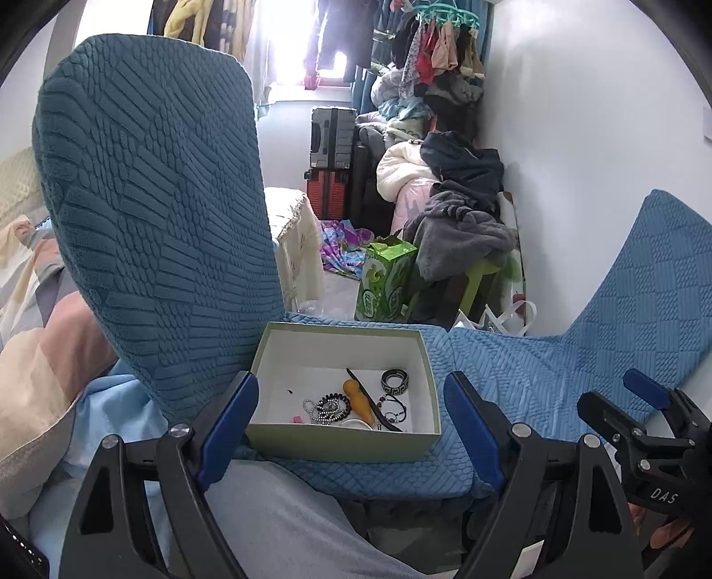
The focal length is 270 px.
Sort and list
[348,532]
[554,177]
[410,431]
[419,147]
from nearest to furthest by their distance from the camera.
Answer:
1. [348,532]
2. [410,431]
3. [554,177]
4. [419,147]

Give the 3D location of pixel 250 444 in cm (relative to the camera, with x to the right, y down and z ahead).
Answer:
(-14.1, 20.3, 32.7)

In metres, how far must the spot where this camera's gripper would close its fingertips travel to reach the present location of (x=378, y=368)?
0.368

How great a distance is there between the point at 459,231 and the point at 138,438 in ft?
3.073

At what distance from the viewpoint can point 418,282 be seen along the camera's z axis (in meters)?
1.061

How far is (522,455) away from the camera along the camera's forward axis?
6.1cm

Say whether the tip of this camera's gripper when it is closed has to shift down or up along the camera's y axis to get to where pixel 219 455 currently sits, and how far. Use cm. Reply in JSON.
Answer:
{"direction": "down", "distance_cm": 1.9}

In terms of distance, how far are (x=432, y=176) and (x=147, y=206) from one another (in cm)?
114.7

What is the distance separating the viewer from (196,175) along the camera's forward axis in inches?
9.32

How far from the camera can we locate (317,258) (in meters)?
1.000

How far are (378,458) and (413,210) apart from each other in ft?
3.456

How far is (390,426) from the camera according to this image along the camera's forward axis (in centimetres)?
38.9

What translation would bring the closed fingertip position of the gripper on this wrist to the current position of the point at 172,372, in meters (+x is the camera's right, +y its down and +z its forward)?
(-0.170, 0.035, 0.085)

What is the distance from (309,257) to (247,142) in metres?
0.634

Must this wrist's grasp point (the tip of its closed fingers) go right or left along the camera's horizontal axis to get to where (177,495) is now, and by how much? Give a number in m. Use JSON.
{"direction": "left", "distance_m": 0.044}

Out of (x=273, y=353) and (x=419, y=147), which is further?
(x=419, y=147)

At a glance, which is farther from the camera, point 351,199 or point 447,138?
point 351,199

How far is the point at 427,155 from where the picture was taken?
1067 millimetres

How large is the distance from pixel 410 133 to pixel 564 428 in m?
1.478

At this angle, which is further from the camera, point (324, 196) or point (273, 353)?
point (324, 196)

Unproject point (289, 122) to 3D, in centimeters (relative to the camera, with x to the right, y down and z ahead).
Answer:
(-50.6, -146.1, 189.7)

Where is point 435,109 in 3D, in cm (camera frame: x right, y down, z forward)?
(48.7, -108.9, 125.6)

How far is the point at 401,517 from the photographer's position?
586 millimetres

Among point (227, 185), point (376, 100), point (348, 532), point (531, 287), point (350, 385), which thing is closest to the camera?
point (348, 532)

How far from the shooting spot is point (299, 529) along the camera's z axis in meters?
0.201

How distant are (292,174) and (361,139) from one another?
0.970 metres

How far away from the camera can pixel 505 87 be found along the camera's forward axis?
0.943 metres
